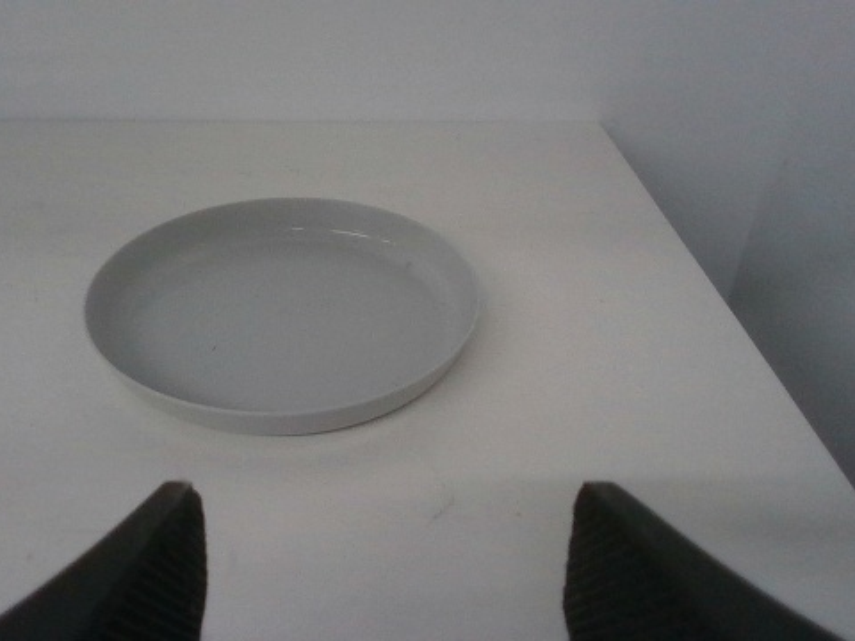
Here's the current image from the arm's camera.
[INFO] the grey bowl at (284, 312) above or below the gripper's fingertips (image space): above
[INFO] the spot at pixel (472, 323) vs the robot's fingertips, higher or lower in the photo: higher
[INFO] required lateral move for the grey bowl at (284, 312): left
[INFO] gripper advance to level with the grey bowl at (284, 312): 28.3 centimetres
